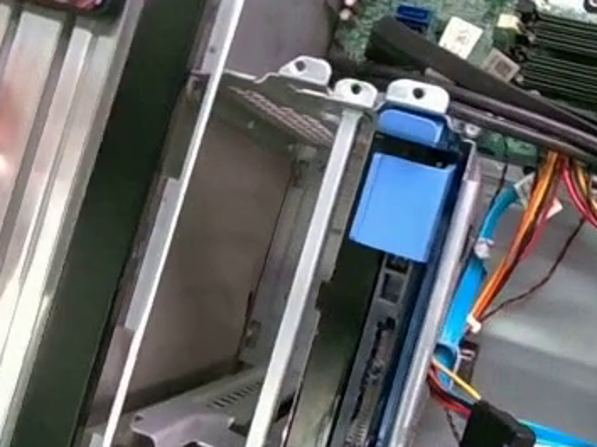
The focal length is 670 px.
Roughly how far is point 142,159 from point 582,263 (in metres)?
0.223

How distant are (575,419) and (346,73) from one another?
0.195m

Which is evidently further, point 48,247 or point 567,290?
point 48,247

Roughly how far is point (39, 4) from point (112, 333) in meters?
0.286

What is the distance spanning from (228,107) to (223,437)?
11.8cm

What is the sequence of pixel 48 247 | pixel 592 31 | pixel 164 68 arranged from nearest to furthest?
pixel 164 68 < pixel 592 31 < pixel 48 247

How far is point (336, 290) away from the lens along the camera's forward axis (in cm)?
19.1

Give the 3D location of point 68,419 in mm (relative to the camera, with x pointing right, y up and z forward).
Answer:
(-64, -54, 191)

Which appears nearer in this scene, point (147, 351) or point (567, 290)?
point (147, 351)

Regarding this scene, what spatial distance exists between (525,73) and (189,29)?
0.180m

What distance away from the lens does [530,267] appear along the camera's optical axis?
0.321m

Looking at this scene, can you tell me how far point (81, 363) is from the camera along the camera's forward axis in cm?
19.0

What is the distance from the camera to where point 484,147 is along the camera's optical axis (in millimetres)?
321

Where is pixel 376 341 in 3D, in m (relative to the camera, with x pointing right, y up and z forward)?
(0.022, -0.033, 0.187)

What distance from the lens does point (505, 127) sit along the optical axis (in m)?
0.243

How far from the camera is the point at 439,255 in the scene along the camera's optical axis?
0.190 m

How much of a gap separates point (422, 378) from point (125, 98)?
117 mm

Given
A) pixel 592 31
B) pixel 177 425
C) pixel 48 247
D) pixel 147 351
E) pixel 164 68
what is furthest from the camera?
pixel 48 247

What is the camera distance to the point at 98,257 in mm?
191

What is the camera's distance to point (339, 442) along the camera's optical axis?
0.620 ft

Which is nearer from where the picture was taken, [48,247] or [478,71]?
[478,71]

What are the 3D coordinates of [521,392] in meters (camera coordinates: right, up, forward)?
(0.108, -0.082, 0.318)

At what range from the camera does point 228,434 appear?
0.227 meters
